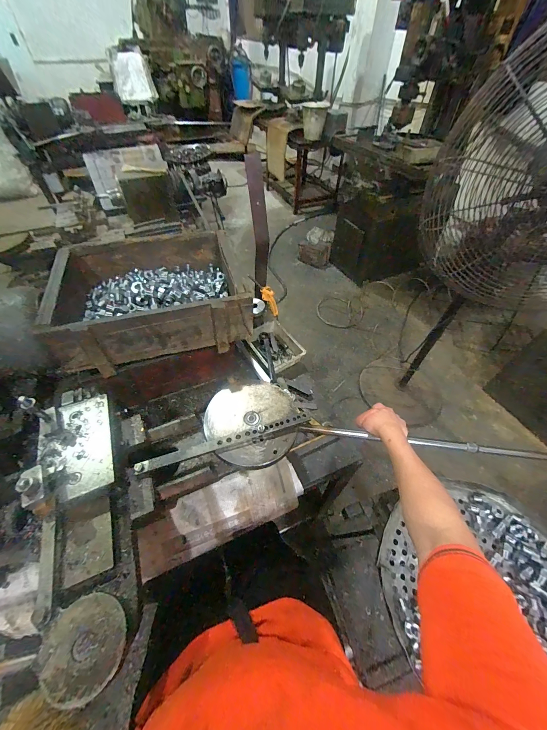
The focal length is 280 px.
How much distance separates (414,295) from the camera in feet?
7.21

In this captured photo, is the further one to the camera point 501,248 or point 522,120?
point 501,248

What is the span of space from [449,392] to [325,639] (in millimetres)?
1546

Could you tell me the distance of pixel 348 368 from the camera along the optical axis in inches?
70.24

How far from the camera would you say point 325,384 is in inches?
67.03

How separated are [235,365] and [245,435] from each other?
32.1 centimetres

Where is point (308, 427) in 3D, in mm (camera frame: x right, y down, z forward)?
(71, 129, 574)

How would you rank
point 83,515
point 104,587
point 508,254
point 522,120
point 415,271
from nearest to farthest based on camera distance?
1. point 104,587
2. point 83,515
3. point 522,120
4. point 508,254
5. point 415,271

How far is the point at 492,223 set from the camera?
177.4 centimetres

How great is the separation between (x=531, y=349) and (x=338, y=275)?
1.37m

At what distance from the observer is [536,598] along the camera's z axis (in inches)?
20.11

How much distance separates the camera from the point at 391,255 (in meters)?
2.20

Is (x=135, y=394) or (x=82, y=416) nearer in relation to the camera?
(x=82, y=416)

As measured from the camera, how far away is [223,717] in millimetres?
249

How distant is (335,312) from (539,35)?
1.58 meters

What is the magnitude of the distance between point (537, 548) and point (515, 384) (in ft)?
4.42

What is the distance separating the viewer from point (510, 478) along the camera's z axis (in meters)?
1.37

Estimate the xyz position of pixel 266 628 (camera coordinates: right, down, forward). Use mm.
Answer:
(-12, 440, 467)

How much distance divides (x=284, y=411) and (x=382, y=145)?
2.00 m

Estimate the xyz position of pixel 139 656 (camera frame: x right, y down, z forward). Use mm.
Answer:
(-256, 557, 535)

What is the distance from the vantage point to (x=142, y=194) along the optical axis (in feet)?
3.56

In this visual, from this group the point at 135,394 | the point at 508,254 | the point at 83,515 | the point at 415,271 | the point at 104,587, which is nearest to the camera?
the point at 104,587

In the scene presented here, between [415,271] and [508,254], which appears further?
[415,271]
